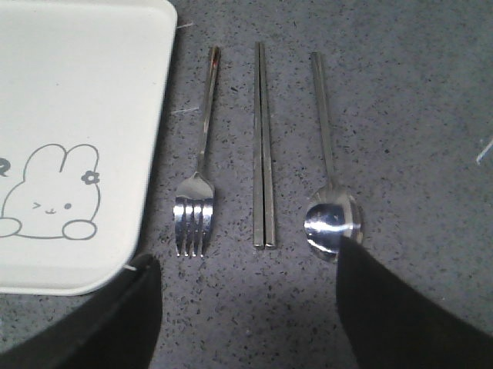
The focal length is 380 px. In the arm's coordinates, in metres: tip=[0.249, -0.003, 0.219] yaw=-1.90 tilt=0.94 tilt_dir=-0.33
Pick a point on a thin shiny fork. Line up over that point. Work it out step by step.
Thin shiny fork: at (194, 197)
Going straight down, the gripper lands at: (253, 343)
Offset right in the picture ≈ -0.037 m
Offset up in the picture ≈ 0.087 m
Picture right, in the arm's axes = (cos(yaw), sin(yaw)) = (cos(-1.90), sin(-1.90)) = (-0.323, -0.946)
Picture up, in the arm's axes = (-sin(yaw), cos(yaw)) = (0.946, -0.323)
Move = offset right × picture right + offset up × picture up = -0.037 × (-0.323, -0.946) + 0.087 × (0.946, -0.323) = (0.094, 0.007) m
New position = tip + move = (0.249, -0.003) + (0.094, 0.007) = (0.343, 0.004) m
Distance to move = √(0.094² + 0.007²) = 0.094 m
Lined up before the move (within 0.02 m)? 0.094 ≥ 0.02, so no
